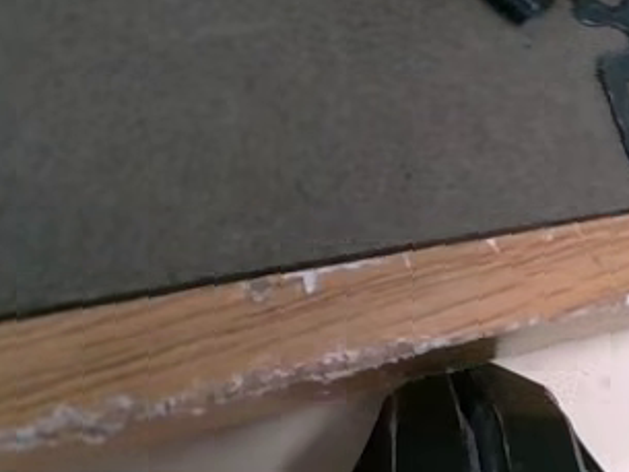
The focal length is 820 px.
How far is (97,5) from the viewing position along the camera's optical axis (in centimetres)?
8.0

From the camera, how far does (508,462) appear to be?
66 millimetres

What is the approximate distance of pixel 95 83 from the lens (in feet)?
0.255

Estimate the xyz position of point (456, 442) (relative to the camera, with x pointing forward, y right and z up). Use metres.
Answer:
(0.067, 0.012, -0.018)

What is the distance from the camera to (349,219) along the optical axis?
7.8cm

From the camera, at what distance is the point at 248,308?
0.072 metres

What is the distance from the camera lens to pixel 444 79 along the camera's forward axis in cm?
8.7

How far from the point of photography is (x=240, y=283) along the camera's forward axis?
0.073m

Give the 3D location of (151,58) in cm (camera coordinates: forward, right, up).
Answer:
(8.0, -1.5, 1.6)

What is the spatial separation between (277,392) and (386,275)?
1.5 centimetres

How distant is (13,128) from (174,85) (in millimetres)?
15

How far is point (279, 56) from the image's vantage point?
0.083 m

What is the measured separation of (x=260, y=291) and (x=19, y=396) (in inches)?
0.84

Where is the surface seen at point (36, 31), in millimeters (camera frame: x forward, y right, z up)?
(78, -25, 18)

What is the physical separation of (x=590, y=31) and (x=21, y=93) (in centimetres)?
6.2

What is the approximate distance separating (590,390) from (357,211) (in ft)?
0.167

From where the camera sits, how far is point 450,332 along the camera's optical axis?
0.076 meters

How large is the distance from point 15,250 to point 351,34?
39 millimetres
